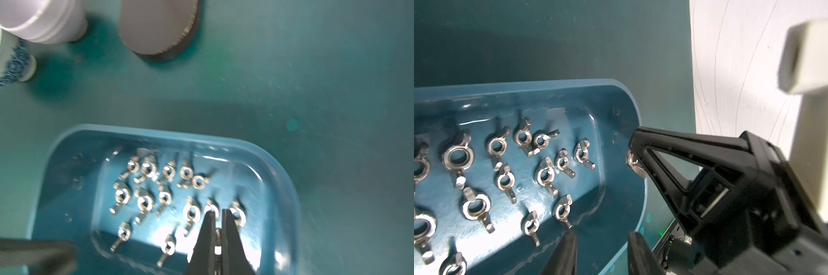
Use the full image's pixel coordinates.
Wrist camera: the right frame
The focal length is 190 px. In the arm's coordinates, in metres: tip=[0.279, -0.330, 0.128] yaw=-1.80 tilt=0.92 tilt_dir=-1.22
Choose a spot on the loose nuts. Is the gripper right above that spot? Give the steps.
Loose nuts: pixel (457, 157)
Spot straight below the gripper: (514, 196)
Error right in the image ≈ -0.041 m
Error up in the image ≈ 0.037 m
Image right, in the arm's axes = (cos(yaw), sin(yaw)) = (cos(-1.80), sin(-1.80)) = (-0.227, -0.974)
Image up, in the arm's axes = (-sin(yaw), cos(yaw)) = (0.974, -0.227)
Move = error right × image right + error up × image up = -0.041 × (-0.227, -0.974) + 0.037 × (0.974, -0.227) = (0.045, 0.032) m
Goal = tip + move = (0.279, -0.330) + (0.045, 0.032) = (0.324, -0.298) m
Distance to move = √(0.045² + 0.032²) = 0.055 m
Lined up (within 0.02 m)? 0.055 ≥ 0.02, so no
